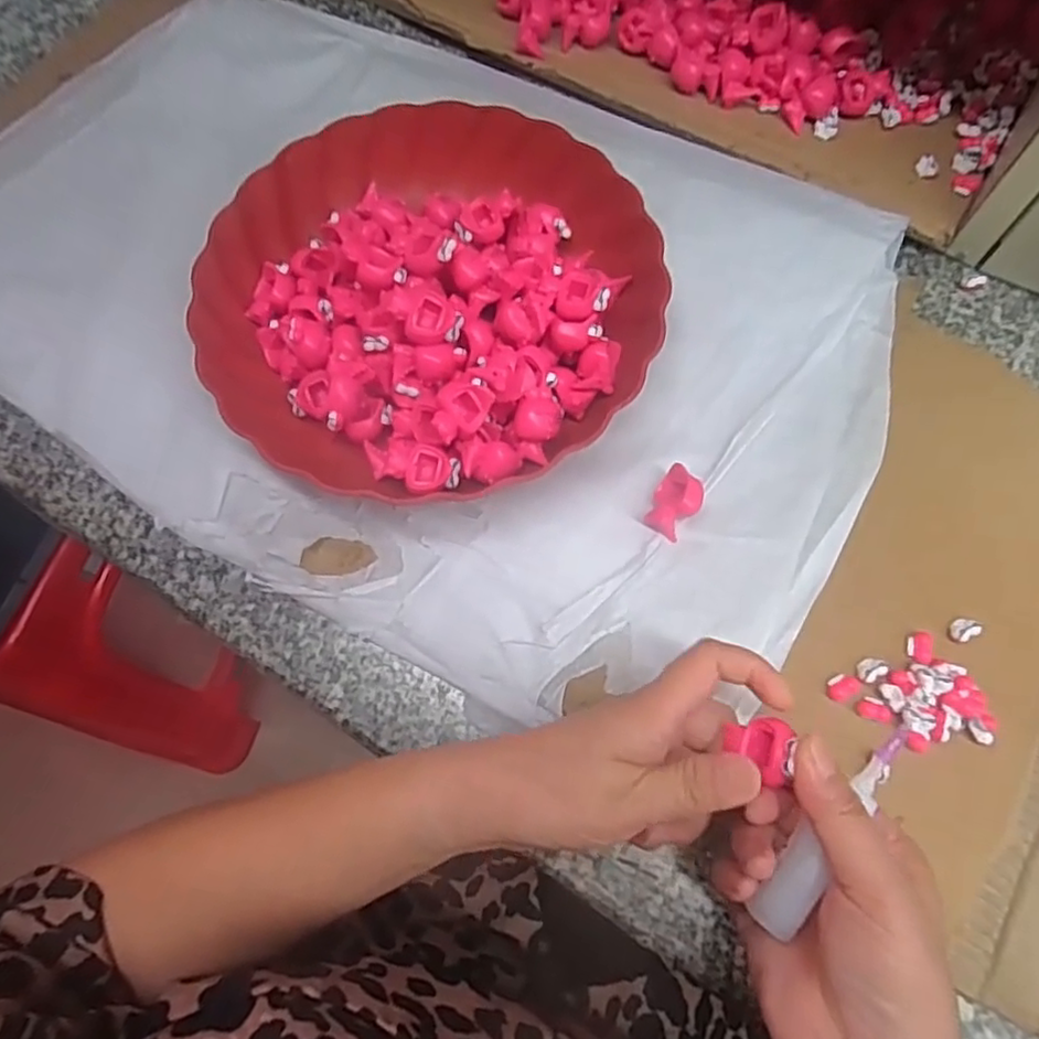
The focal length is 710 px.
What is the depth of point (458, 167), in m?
0.354
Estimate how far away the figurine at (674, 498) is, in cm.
35.8
